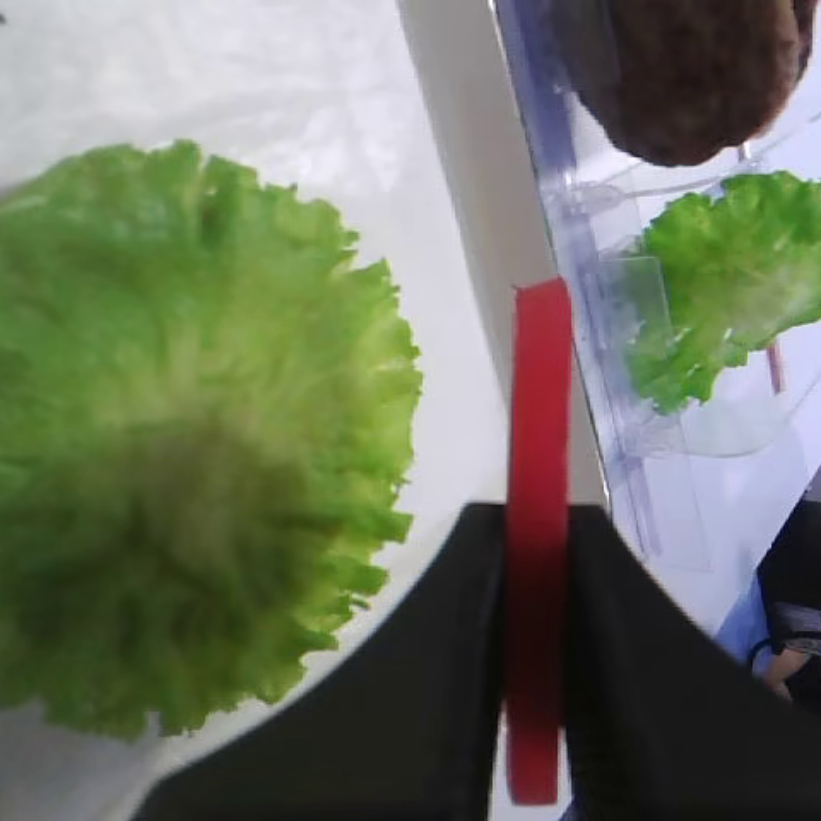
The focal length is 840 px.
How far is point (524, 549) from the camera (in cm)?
10.2
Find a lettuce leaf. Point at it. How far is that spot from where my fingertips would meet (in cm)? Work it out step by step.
Where the fingertips would meet: pixel (539, 564), depth: about 12.1 cm
Lettuce leaf: pixel (200, 377), depth: about 17.2 cm
Forward = object depth - fingertip depth = 17.2 - 12.1 = 5.1 cm
Right of the fingertips: about -6.9 cm
Down from the fingertips: about -2.7 cm
Straight-line distance = sqrt(forward^2 + right^2 + down^2) = sqrt(5.1^2 + (-6.9)^2 + (-2.7)^2) = 9.0 cm
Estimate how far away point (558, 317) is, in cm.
10.9
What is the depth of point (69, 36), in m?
0.168
